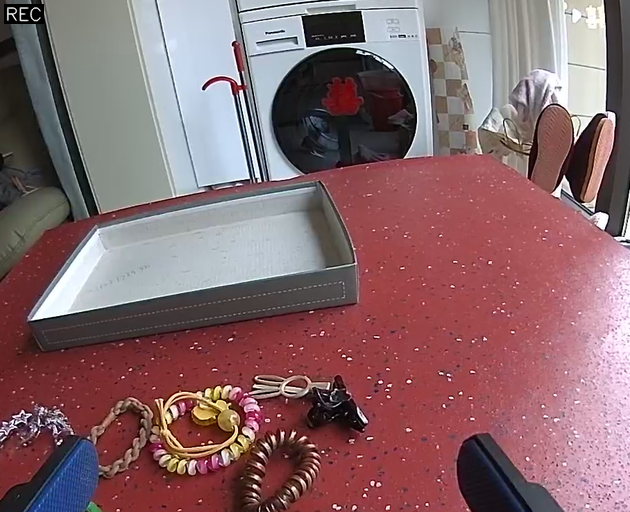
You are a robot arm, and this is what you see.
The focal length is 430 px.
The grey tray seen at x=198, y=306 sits 32.3 centimetres from the camera.
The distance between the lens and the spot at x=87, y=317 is 31.4 centimetres.
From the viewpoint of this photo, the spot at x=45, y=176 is 128.5 centimetres away.
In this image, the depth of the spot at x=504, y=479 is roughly 7.8 centimetres.
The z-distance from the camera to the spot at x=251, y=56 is 129.1 centimetres.
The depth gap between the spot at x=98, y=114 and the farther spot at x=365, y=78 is 27.4 centimetres.
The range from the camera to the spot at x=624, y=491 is 16.1 centimetres.
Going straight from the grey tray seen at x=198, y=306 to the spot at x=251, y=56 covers 120.0 centimetres.
